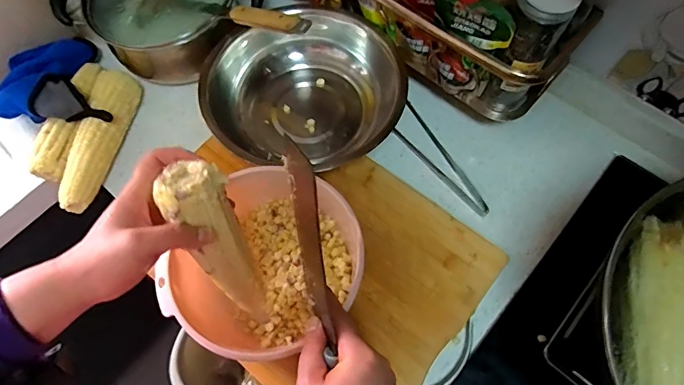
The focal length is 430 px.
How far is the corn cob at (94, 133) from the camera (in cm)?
58.1
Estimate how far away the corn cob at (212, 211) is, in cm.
40.7
